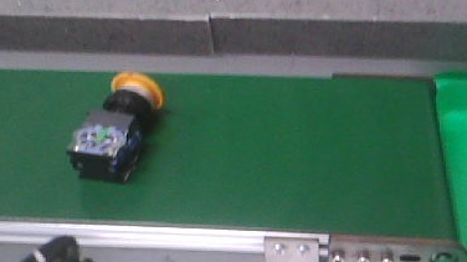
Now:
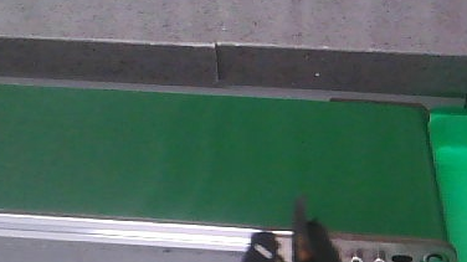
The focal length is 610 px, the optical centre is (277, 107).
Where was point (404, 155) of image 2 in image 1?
[411, 141]
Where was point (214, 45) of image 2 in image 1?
[207, 18]
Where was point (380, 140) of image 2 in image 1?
[386, 123]
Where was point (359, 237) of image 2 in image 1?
[366, 240]
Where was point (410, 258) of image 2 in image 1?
[419, 257]
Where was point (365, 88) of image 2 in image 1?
[369, 57]
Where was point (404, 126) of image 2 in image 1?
[410, 105]
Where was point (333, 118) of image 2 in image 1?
[336, 98]
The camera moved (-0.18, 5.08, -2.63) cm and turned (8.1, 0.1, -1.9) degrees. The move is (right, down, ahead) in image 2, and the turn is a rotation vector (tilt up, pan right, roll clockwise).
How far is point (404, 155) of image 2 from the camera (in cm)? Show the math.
In image 1: (411, 141)
Lens distortion: small
Without the rotation = (411, 141) rotated by (-8.1, -0.1, 1.9) degrees = (410, 233)
Disparity in y = 233 − 155 = 78 px
Pixels from centre = 233 − 107 = 126 px
Depth = (focal length × move down − pixels from centre × move ahead) ÷ disparity = (610 × 5.08 − 126 × (-2.63)) ÷ 78 = (3098.8 − (-331.38)) ÷ 78 = 3430.18 ÷ 78 = 44.0 cm
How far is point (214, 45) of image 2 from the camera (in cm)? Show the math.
In image 1: (207, 18)
Lens distortion: small
Without the rotation = (207, 18) rotated by (-8.1, -0.1, 1.9) degrees = (208, 103)
Disparity in y = 103 − 45 = 58 px
Pixels from centre = 103 − 107 = -4 px
Depth = (focal length × move down − pixels from centre × move ahead) ÷ disparity = (610 × 5.08 − (-4) × (-2.63)) ÷ 58 = (3098.8 − 10.52) ÷ 58 = 3088.28 ÷ 58 = 53.2 cm
